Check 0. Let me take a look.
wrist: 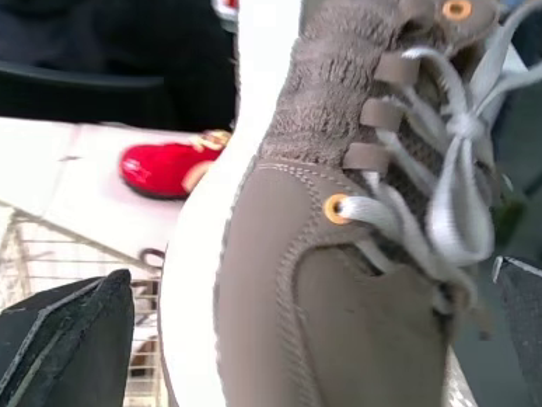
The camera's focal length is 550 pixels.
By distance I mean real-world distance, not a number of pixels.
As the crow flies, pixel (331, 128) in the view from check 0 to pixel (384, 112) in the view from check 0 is 0.6 inches.
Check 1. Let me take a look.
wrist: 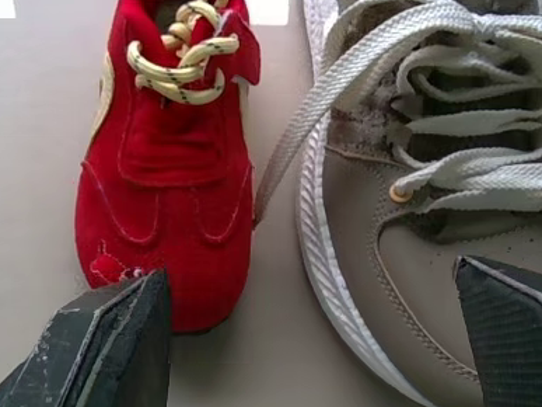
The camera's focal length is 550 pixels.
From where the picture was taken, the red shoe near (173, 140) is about 8.1 inches away.
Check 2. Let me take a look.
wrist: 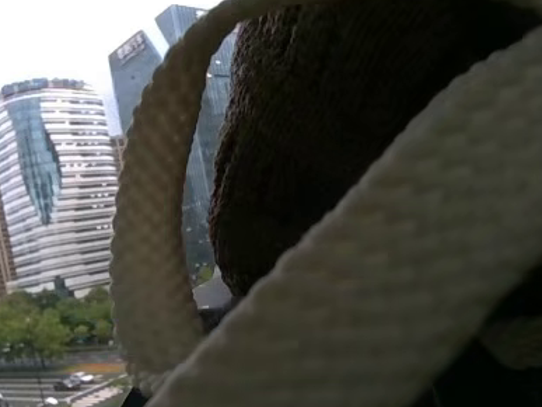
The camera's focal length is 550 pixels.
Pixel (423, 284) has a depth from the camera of 2.2 inches.
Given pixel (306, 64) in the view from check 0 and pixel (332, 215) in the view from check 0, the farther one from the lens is pixel (306, 64) in the view from check 0.
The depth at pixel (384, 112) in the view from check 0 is 5.9 inches.
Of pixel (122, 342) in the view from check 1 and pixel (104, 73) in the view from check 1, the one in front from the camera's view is pixel (122, 342) in the view from check 1.
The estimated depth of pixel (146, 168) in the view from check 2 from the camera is 2.9 inches.
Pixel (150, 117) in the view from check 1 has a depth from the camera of 8.2 inches.
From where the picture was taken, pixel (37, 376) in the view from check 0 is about 2.5 inches away.
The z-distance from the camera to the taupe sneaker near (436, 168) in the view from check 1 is 7.9 inches.
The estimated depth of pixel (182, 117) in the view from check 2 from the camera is 3.0 inches.
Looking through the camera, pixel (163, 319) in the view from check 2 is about 2.7 inches away.
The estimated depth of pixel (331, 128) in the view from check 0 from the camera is 5.9 inches.
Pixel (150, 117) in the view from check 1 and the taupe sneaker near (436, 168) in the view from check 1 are 4.2 inches apart.
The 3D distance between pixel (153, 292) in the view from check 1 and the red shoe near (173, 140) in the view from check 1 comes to 5.1 inches.
